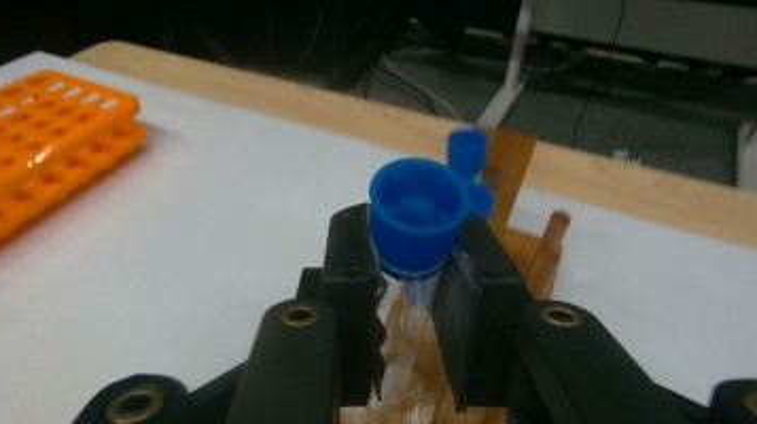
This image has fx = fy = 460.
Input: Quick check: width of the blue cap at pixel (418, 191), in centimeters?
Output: 1.6
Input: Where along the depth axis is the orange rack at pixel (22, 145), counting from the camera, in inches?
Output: 12.9
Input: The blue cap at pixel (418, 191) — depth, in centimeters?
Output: 8.3
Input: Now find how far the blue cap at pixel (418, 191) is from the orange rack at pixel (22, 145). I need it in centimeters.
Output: 35.3
